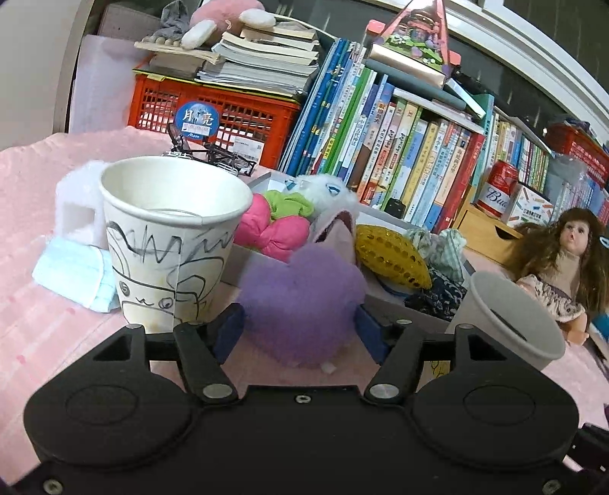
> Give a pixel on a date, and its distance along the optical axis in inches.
I don't see any date in this image.
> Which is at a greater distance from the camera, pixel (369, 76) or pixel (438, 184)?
pixel (438, 184)
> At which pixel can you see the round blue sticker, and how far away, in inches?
(198, 120), 19.6 in
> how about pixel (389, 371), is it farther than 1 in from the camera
yes
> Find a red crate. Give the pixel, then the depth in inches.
(244, 118), 19.0 in
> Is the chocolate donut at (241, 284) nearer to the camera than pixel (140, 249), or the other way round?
I can't answer that: there isn't a chocolate donut in the photo.
